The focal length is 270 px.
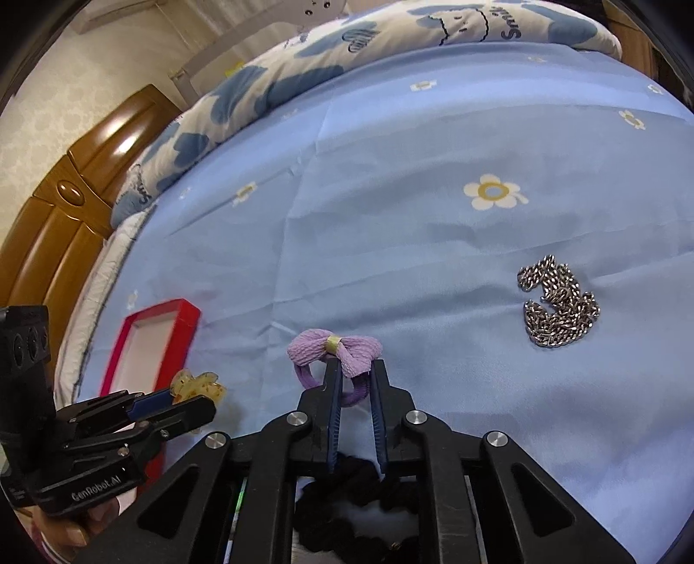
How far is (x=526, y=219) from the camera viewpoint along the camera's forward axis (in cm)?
15.4

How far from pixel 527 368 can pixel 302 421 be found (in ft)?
0.370

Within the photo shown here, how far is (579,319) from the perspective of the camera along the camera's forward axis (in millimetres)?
110

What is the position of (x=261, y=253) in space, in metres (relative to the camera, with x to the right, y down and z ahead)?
(-0.090, -0.044, 0.254)

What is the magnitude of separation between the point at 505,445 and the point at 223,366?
0.210m

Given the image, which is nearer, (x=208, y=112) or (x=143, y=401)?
(x=143, y=401)

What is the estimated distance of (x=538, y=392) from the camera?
10.4 cm

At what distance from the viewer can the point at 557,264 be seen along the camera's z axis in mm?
131

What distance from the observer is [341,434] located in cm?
13.8

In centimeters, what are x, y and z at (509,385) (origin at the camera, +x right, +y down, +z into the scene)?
(8.0, 4.4, 11.4)

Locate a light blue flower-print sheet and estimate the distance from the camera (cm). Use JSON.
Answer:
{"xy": [433, 242], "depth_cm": 17.7}

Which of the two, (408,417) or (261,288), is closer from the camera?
(408,417)

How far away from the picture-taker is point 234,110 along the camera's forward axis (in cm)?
57.7

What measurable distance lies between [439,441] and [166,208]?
79.6 centimetres

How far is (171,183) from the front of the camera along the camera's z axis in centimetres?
70.4

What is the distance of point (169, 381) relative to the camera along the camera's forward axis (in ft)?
0.674

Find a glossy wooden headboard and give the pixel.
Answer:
[65, 216]

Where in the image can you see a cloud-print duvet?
(390, 39)

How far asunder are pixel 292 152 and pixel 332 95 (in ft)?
0.815

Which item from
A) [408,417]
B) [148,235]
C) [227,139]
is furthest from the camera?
[227,139]
